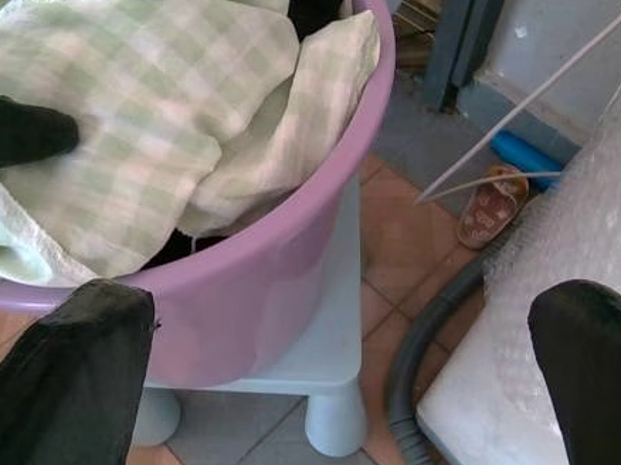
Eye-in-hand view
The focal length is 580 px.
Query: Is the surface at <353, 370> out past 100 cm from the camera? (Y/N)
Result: N
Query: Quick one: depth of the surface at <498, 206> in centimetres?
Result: around 94.2 cm
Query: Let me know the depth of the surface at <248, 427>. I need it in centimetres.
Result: around 80.9 cm
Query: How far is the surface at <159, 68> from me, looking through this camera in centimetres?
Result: around 27.1 cm
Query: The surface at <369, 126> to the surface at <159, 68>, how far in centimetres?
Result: around 10.9 cm
